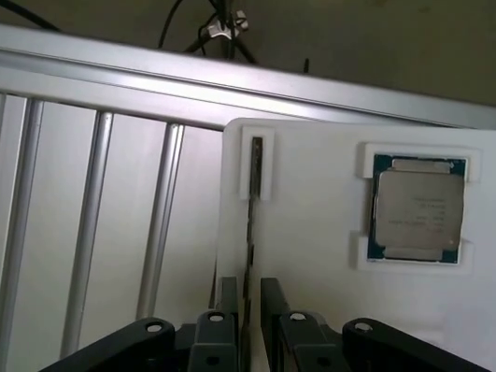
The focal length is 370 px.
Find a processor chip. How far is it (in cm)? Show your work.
Pixel: (417, 213)
Endpoints: (414, 260), (420, 158)
Span in pixels = sqrt((420 - 414)**2 + (260 - 158)**2) = 102 px
True span ~ 5.1 cm
Distance = focal length * true span / span in pixels = 370 * 5.1 / 102 = 18.5 cm
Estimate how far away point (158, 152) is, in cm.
20.3
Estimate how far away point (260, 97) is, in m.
0.202
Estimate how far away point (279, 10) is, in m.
1.044
